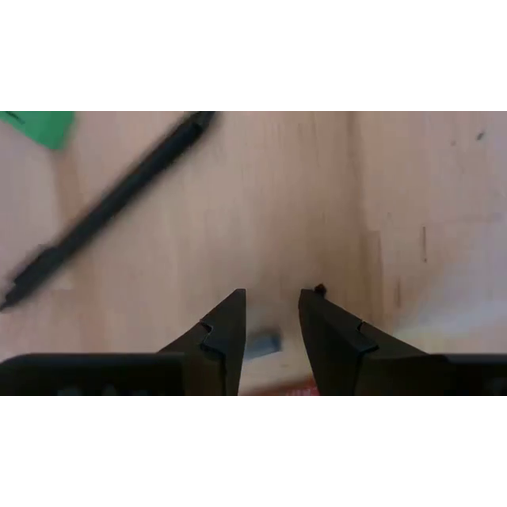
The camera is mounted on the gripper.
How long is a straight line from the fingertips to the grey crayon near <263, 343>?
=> 1.9 cm
